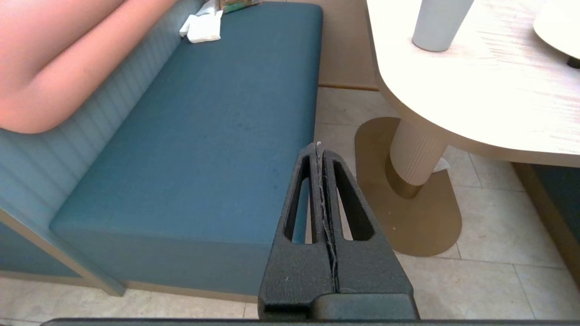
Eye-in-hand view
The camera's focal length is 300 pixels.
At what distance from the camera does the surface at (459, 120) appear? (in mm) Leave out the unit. 355
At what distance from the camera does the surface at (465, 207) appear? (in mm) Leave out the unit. 1230
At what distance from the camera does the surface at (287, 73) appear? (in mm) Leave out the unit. 920
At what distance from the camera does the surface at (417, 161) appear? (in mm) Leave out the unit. 1034
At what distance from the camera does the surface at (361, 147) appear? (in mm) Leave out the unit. 1379
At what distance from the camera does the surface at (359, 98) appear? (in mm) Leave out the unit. 1669
